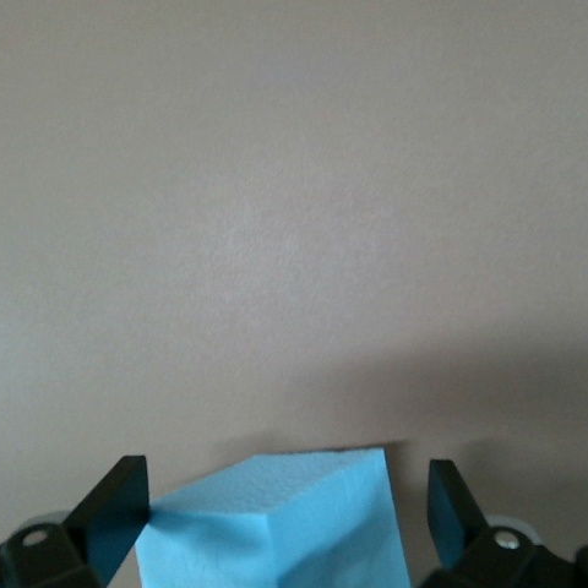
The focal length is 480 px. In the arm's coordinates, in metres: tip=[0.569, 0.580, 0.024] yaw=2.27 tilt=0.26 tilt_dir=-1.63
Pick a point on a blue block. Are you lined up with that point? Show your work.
Blue block: pixel (290, 520)
Where the gripper would land: (294, 468)
Error right in the image ≈ 0.009 m
Error up in the image ≈ -0.002 m
Image right, in the arm's axes = (cos(yaw), sin(yaw)) = (cos(2.27), sin(2.27)) = (-0.644, 0.765)
Image up, in the arm's axes = (-sin(yaw), cos(yaw)) = (-0.765, -0.644)
Move = error right × image right + error up × image up = 0.009 × (-0.644, 0.765) + (-0.002) × (-0.765, -0.644) = (-0.004, 0.008) m
New position = tip + move = (0.569, 0.580) + (-0.004, 0.008) = (0.565, 0.588) m
Length of the move = √((-0.004)² + 0.008²) = 0.009 m
Lined up (within 0.02 m)? 0.009 < 0.02, so yes
